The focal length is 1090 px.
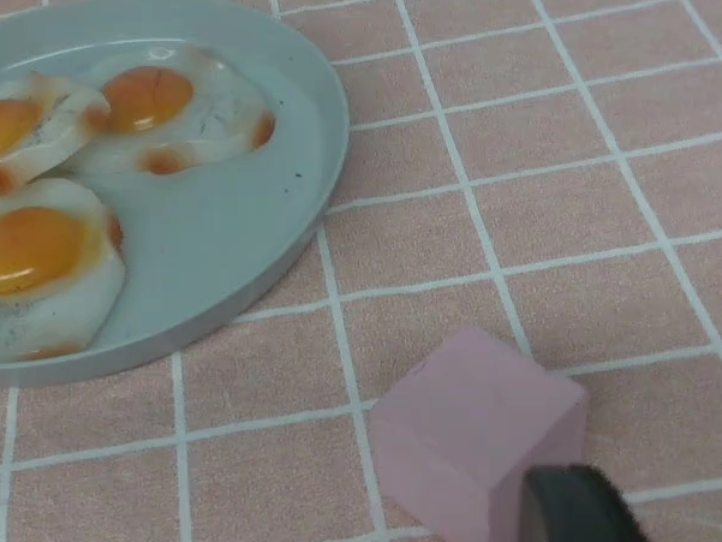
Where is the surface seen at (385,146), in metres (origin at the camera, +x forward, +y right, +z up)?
(0.363, 0.008, 0.041)

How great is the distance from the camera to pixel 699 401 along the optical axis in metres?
0.280

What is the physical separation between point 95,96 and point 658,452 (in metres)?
0.207

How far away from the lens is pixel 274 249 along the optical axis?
32.4 centimetres

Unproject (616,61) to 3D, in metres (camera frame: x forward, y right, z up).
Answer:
(0.382, 0.086, 0.071)

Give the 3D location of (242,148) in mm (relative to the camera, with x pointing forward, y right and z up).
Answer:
(363, -40, 41)

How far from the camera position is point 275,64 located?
38.8cm

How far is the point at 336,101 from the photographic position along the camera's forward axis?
1.171 feet

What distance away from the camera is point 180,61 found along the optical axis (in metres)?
0.399

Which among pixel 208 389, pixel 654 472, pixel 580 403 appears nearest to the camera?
pixel 580 403

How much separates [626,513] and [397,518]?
0.168 metres

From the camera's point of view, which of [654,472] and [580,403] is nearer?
[580,403]

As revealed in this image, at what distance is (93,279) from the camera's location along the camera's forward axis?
0.321m

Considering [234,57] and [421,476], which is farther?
[234,57]

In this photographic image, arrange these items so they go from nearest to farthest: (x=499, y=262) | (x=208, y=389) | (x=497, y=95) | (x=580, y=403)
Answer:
(x=580, y=403) → (x=208, y=389) → (x=499, y=262) → (x=497, y=95)

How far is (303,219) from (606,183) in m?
0.092

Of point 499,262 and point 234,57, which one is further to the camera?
point 234,57

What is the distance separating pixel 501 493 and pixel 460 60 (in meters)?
0.203

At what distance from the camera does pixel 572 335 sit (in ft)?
0.981

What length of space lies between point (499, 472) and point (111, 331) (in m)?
0.134

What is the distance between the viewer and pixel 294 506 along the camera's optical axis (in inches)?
10.51

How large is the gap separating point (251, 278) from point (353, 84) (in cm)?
11.4

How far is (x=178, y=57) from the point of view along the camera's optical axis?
1.318ft
